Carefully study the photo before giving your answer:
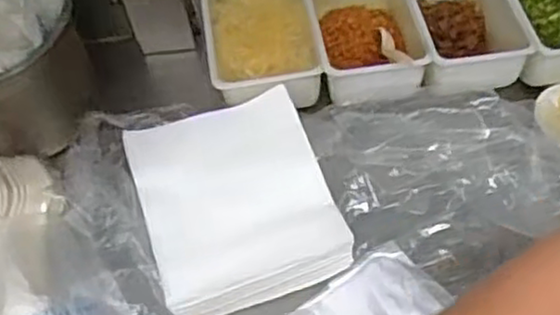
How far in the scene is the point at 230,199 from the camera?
1.724 ft

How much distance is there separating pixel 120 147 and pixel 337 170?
164 mm

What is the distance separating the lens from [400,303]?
495mm

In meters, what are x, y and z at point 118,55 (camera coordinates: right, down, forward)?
(-0.145, -0.093, 0.685)

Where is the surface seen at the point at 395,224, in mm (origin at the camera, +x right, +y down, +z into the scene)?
(90, 53, 548)

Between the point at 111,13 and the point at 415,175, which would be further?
the point at 111,13

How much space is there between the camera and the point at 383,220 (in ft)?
1.807

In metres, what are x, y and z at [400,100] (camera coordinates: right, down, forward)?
(0.100, -0.047, 0.582)

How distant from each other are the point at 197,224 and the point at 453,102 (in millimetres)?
231

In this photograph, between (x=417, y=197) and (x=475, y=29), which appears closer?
(x=417, y=197)

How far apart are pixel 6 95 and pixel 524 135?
15.70 inches

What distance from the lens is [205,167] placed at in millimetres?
540

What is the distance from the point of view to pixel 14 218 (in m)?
0.529

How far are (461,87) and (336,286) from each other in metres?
0.199

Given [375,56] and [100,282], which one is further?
[375,56]

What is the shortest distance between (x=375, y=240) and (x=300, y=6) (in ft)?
0.684

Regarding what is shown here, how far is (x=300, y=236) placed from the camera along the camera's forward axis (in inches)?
19.71

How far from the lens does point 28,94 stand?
588 mm

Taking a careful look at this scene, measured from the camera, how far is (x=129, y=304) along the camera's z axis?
0.503 m

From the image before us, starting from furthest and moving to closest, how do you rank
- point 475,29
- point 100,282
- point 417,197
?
point 475,29 > point 417,197 > point 100,282

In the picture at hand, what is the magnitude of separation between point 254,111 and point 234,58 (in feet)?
0.161

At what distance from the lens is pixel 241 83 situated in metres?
0.569

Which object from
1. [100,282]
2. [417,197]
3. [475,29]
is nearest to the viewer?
[100,282]
